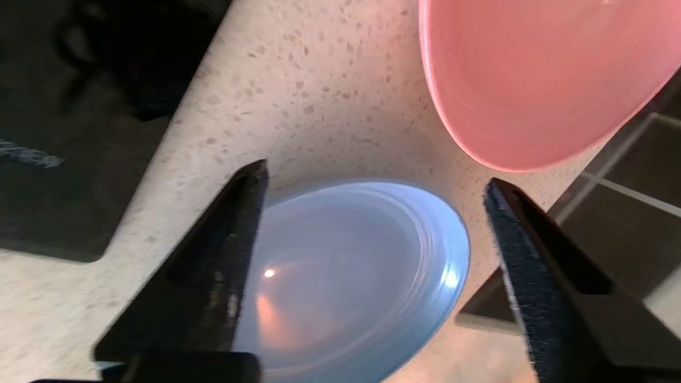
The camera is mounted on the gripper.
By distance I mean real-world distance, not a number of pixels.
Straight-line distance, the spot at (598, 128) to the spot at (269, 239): 214 millimeters.
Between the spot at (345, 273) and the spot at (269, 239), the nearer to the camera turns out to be the spot at (269, 239).
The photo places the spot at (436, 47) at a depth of 162 millimeters.
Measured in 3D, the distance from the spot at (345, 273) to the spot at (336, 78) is 118 millimeters.
